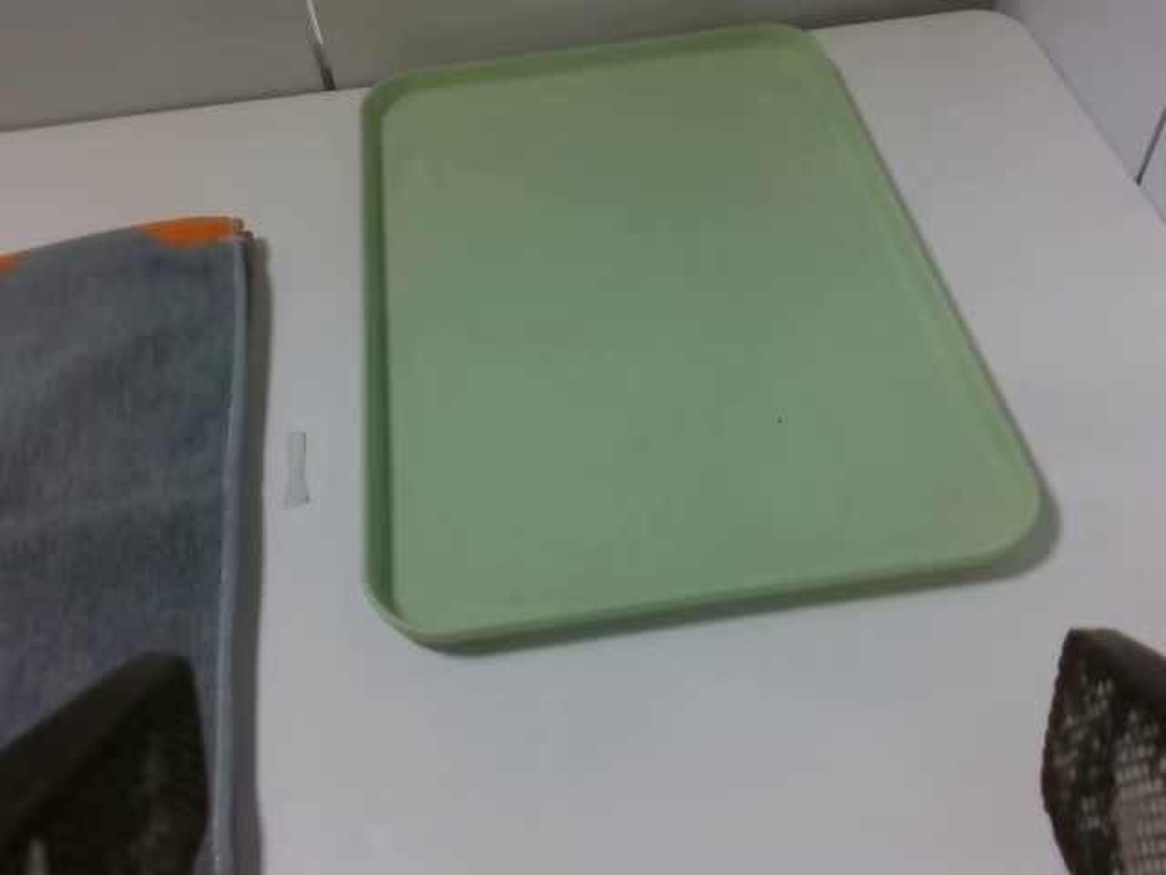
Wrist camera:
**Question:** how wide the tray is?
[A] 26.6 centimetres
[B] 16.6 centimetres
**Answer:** [A]

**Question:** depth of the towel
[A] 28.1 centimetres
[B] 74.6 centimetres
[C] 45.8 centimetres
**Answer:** [C]

